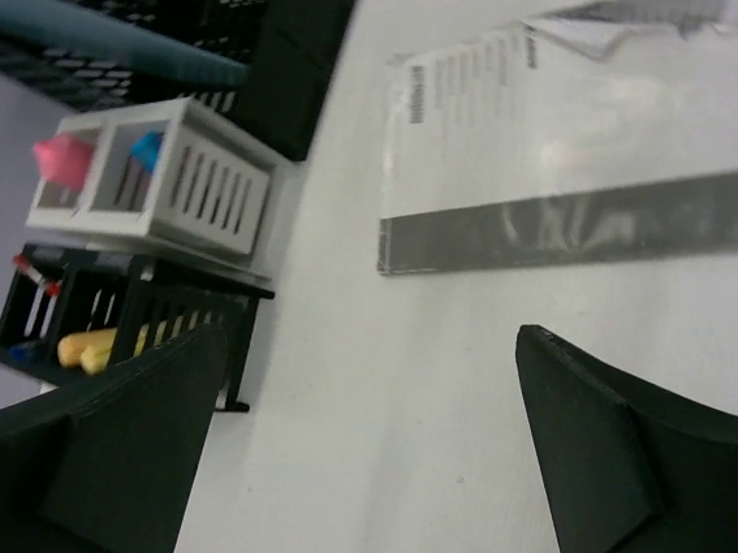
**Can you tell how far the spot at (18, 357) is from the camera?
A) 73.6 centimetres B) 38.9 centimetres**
B) 38.9 centimetres

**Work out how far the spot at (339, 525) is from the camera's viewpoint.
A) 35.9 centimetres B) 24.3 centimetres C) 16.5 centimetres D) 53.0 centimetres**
A) 35.9 centimetres

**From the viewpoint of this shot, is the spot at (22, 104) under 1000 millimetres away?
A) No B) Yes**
B) Yes

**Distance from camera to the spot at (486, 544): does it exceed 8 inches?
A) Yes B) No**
A) Yes

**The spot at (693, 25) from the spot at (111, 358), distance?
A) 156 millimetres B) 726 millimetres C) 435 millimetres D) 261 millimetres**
C) 435 millimetres

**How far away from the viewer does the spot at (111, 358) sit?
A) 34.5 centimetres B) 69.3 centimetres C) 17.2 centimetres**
A) 34.5 centimetres

